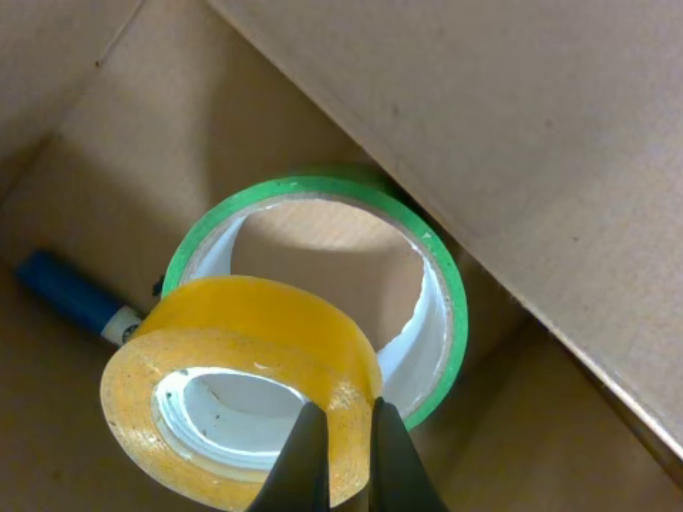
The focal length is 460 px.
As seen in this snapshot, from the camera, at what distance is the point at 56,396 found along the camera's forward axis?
0.540ft

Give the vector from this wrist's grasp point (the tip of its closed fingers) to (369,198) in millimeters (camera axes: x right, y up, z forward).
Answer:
(6, 50, 30)

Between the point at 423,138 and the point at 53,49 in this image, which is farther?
the point at 53,49

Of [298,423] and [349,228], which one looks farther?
[349,228]

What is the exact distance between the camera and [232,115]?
167 mm

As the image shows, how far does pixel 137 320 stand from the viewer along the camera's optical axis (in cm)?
18.3

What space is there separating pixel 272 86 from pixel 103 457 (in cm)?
14.3

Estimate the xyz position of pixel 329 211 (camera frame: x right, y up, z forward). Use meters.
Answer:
(-0.004, 0.017, 0.172)

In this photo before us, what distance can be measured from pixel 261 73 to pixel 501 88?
10.5cm

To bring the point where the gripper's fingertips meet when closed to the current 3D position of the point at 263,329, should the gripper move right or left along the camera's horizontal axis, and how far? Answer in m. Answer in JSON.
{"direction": "left", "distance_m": 0.017}

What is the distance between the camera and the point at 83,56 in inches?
6.14

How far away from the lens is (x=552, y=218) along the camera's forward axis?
3.29 inches

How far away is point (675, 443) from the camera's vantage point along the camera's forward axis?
0.287ft

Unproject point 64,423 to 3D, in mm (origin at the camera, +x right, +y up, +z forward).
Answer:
(-95, -57, 159)

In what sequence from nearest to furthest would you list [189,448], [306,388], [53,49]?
[306,388] → [189,448] → [53,49]

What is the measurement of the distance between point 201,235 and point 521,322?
0.128m

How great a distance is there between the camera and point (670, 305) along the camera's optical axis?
0.087m

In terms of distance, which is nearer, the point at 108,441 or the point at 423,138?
the point at 423,138

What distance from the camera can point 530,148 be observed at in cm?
8.3

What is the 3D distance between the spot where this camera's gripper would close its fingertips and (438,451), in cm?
8.1

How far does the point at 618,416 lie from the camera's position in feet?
0.398

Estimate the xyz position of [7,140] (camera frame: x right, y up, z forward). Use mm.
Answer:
(-113, 39, 157)

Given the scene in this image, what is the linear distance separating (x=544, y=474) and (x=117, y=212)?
0.558 ft

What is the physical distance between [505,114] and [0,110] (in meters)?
0.150

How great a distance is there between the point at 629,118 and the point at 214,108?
0.132 metres

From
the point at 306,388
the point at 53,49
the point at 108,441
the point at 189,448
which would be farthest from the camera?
the point at 108,441

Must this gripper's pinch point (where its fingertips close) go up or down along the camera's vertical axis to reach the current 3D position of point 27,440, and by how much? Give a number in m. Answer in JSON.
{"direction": "down", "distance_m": 0.024}
